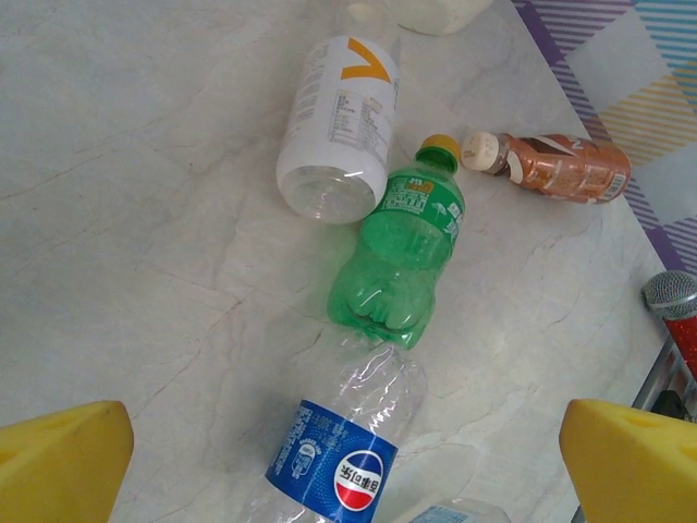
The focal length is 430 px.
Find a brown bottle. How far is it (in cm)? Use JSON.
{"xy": [567, 168], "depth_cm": 37.3}
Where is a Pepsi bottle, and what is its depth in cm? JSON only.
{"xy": [328, 473], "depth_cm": 19.2}
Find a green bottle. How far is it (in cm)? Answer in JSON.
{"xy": [383, 291], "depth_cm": 23.9}
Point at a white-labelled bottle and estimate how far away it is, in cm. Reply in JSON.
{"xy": [332, 158], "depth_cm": 22.8}
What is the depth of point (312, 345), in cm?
26.3
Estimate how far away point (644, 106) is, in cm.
52.6
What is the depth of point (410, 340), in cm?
24.4
